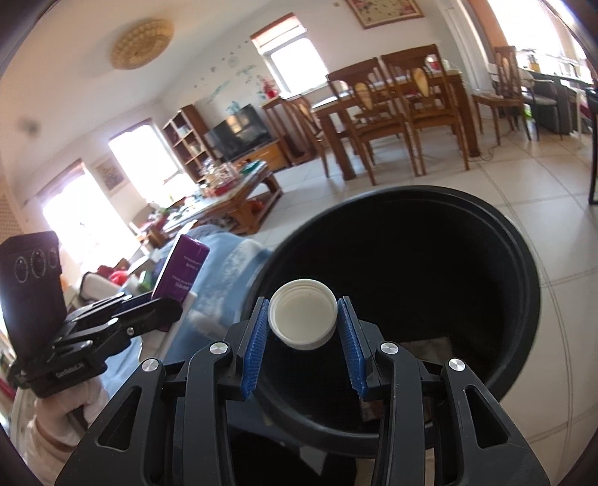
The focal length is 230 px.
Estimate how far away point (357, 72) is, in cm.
123.9
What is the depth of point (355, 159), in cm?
250.5
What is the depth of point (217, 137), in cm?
366.9
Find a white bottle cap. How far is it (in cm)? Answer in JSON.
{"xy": [302, 314], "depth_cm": 11.2}
